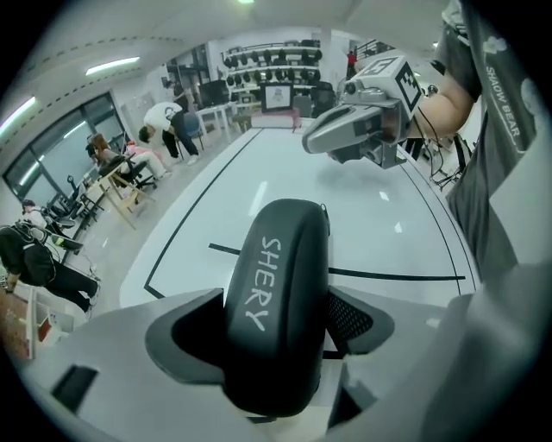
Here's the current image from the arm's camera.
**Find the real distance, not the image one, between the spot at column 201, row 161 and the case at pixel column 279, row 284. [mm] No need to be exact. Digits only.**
2593

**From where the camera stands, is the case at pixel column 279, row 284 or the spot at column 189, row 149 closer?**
case at pixel column 279, row 284

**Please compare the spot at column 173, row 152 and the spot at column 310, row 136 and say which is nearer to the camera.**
spot at column 310, row 136

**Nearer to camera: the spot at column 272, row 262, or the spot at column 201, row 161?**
spot at column 272, row 262

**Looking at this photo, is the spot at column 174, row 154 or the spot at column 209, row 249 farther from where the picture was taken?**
spot at column 174, row 154

